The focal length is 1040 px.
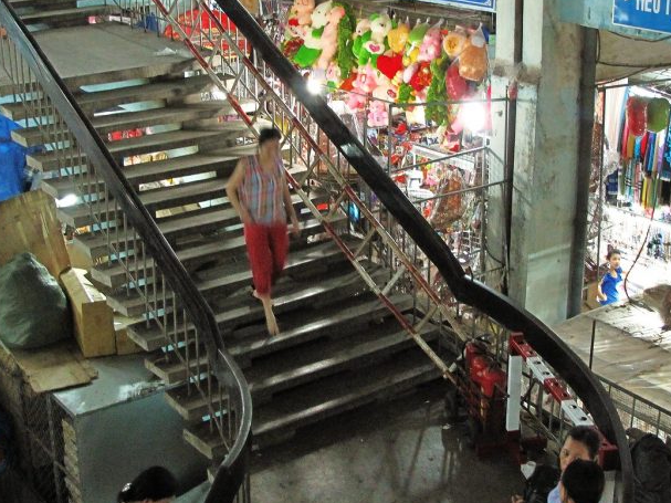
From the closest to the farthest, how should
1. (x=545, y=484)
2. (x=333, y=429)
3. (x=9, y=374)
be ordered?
(x=545, y=484), (x=333, y=429), (x=9, y=374)

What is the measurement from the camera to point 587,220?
1023cm

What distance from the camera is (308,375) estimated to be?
27.9 ft

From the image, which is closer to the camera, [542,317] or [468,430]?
[468,430]

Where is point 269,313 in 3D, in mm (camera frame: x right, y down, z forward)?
(-535, 498, 8437)

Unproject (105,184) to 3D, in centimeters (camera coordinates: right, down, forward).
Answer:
(-182, -54, 827)

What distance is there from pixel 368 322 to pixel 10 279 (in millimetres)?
3465

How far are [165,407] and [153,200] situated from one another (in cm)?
182

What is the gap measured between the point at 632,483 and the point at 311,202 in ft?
14.5

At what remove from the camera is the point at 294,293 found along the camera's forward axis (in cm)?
901

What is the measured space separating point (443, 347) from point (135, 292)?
271cm

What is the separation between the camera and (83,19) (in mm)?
12264

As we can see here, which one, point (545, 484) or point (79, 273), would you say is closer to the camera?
point (545, 484)

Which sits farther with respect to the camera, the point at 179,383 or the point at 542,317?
the point at 542,317

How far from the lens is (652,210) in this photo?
12.0m

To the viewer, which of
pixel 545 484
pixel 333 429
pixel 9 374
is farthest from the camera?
pixel 9 374

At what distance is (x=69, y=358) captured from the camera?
9.50 metres

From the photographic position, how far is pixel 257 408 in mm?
8303

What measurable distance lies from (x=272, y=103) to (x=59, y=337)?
3163 millimetres

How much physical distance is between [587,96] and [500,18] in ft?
3.69

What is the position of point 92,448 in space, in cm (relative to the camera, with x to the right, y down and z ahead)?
(-198, 160, 860)

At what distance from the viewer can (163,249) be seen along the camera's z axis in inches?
299

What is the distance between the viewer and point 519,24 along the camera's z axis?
30.4ft
